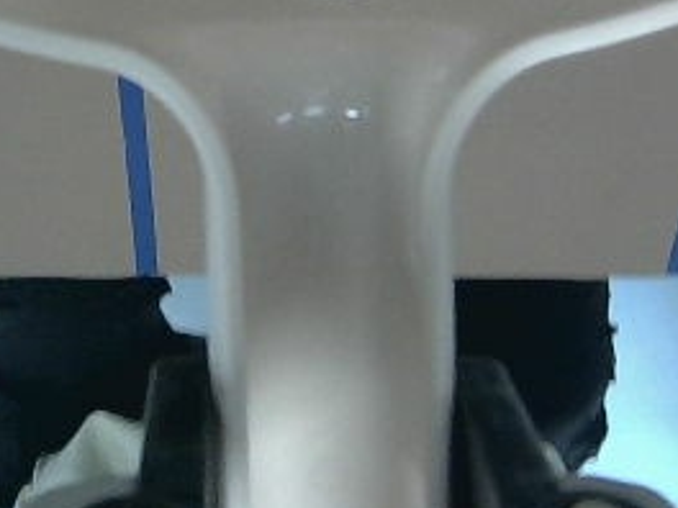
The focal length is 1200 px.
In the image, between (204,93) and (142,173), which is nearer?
(204,93)

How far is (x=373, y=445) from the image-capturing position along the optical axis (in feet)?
0.484

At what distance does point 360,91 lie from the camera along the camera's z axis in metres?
0.157

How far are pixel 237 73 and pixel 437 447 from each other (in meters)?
0.054

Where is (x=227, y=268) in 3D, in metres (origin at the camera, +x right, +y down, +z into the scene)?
(-0.014, 0.002, 0.152)

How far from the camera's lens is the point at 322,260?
150mm

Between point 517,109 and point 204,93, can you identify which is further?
point 517,109

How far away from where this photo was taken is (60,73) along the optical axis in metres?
0.468

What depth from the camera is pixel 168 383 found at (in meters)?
0.148

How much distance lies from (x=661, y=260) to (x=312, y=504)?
0.440 metres

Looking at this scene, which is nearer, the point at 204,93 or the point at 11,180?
the point at 204,93

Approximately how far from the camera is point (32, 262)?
0.534 metres

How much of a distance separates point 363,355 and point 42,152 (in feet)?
1.216

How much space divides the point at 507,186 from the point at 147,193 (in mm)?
155

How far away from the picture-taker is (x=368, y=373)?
0.148m

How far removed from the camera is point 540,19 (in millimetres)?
170

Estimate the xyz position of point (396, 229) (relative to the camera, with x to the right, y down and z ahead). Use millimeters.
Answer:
(7, -3, 151)

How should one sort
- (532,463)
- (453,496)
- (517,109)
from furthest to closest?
(517,109) > (453,496) > (532,463)

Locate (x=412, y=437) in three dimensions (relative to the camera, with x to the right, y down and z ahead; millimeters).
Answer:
(9, 22, 148)

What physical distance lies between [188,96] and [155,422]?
4.4cm

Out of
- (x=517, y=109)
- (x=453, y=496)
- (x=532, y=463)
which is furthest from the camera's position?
(x=517, y=109)

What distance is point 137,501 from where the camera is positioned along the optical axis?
11.7cm

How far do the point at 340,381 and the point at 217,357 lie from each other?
0.016m
